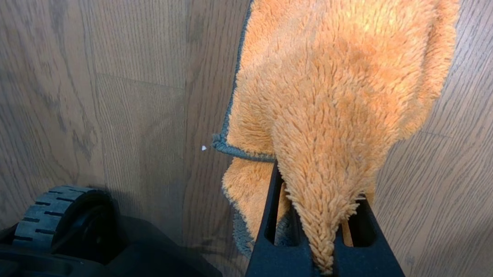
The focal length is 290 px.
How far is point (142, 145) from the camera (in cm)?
44.0
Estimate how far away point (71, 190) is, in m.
0.420
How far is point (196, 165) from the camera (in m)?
0.445
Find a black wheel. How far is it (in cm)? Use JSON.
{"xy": [57, 211], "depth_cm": 38.0}
